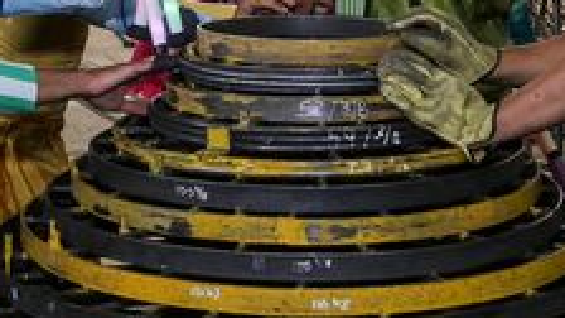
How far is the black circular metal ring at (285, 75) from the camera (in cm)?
213.7
